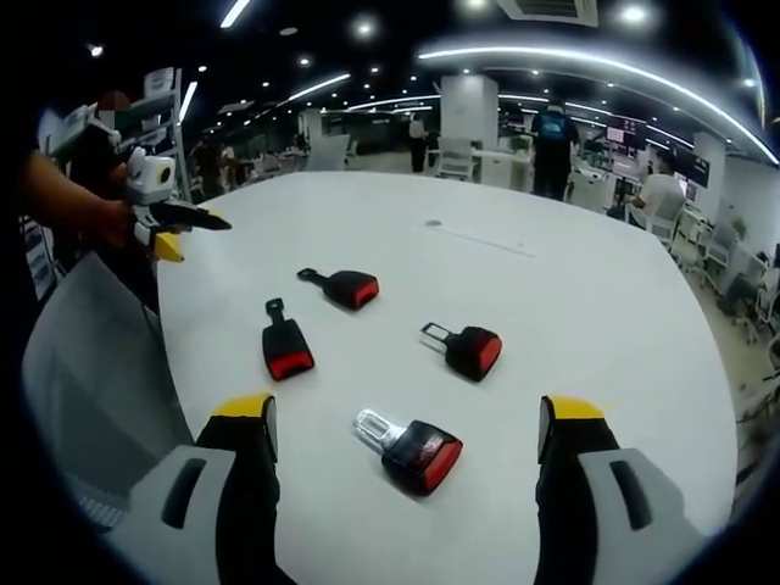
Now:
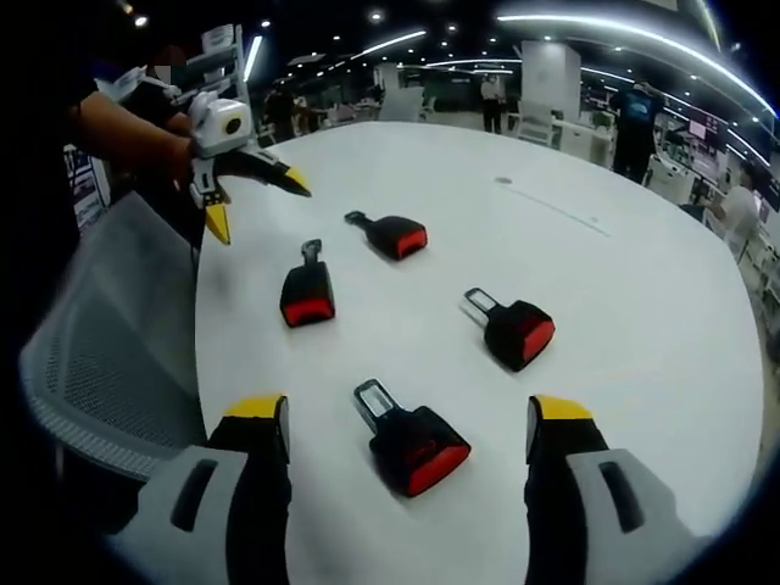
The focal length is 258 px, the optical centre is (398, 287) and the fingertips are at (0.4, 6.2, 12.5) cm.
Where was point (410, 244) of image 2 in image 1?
[365, 294]
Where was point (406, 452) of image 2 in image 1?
[413, 458]
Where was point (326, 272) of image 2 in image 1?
[297, 327]
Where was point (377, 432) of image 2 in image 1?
[382, 450]
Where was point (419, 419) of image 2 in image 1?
[415, 431]
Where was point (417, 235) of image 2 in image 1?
[370, 286]
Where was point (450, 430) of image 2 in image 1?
[442, 433]
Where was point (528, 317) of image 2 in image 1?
[478, 338]
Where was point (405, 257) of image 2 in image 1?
[362, 306]
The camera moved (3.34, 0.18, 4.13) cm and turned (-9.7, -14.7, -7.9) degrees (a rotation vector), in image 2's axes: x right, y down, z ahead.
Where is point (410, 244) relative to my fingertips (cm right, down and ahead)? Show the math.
Same point in image 1: (365, 294)
Lens distortion: small
Corrected for the turn = (365, 294) rotated by (9.7, 14.7, 7.9) degrees = (434, 250)
Shift in x = 434 - 410 = 24 px
Pixels from centre = 434 - 398 = 36 px
Depth = (focal length * move right - pixels from centre * move ahead) / shift = (258 * 3.34 - 36 * 4.13) / 24 = (861.72 - 148.68) / 24 = 713.04 / 24 = 29.7 cm
Right of the camera ≈ 1.3 cm
Down from the camera ≈ -5.1 cm
From the fingertips = (right, down, depth) - fingertips = (1.3, -5.1, 29.7) - (0.4, 6.2, 12.5) = (0.9, -11.3, 17.2) cm
Between the fingers? no
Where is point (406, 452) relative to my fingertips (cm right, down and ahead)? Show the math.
Same point in image 1: (413, 458)
Lens distortion: large, but it mostly cancels out here
Corrected for the turn = (413, 458) rotated by (9.7, 14.7, 7.9) degrees = (457, 410)
Shift in x = 457 - 406 = 51 px
Pixels from centre = 457 - 398 = 59 px
Depth = (focal length * move right - pixels from centre * move ahead) / shift = (258 * 3.34 - 59 * 4.13) / 51 = (861.72 - 243.67) / 51 = 618.05 / 51 = 12.1 cm
Right of the camera ≈ 0.4 cm
Down from the camera ≈ 9.1 cm
From the fingertips = (right, down, depth) - fingertips = (0.4, 9.1, 12.1) - (0.4, 6.2, 12.5) = (0.0, 2.9, -0.4) cm
Between the fingers? no
